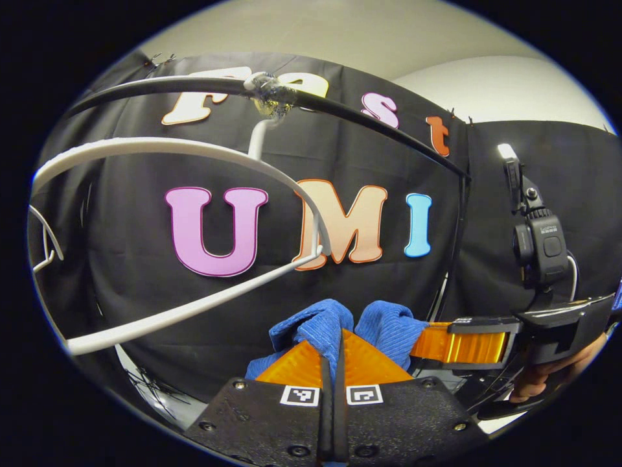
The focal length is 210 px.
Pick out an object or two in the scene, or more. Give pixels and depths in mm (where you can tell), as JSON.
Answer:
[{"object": "bare white hanger", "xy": [179, 147]}, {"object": "black rail", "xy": [365, 120], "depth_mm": 185}]

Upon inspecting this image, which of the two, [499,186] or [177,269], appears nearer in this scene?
[177,269]

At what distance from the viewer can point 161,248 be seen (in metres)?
0.49

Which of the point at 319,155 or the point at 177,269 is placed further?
the point at 319,155

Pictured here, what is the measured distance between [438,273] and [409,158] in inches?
24.33

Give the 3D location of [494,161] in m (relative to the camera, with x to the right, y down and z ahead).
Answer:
(0.866, -0.411, 0.642)

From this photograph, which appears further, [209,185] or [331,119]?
[331,119]

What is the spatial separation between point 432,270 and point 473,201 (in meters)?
0.42

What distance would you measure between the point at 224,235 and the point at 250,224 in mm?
85

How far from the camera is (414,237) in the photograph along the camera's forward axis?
76.3 centimetres

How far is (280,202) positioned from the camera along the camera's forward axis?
60.9 cm

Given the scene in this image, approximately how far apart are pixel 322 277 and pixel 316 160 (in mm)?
436

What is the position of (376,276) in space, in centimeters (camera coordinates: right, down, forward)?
(23.9, 18.2, 72.3)

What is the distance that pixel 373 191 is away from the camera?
0.69 m

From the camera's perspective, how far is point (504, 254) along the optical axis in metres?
0.58

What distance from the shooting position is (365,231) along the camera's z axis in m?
0.69

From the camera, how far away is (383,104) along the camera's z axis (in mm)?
708

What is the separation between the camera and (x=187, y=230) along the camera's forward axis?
516 millimetres
